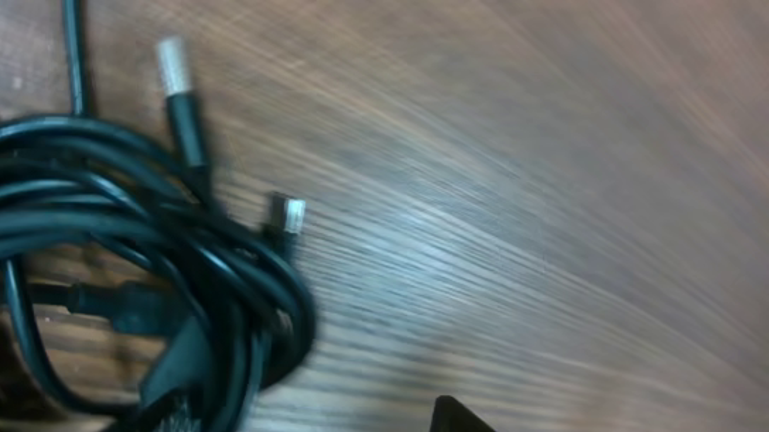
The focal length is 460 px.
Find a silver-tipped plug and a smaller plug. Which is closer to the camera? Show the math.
Silver-tipped plug: at (171, 64), depth ~ 10.8 cm
Smaller plug: at (287, 213), depth ~ 13.0 cm
Depths: 10.8 < 13.0
Closer: silver-tipped plug
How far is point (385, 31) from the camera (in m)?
0.13
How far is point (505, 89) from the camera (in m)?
0.15
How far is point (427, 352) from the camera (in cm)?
16.9
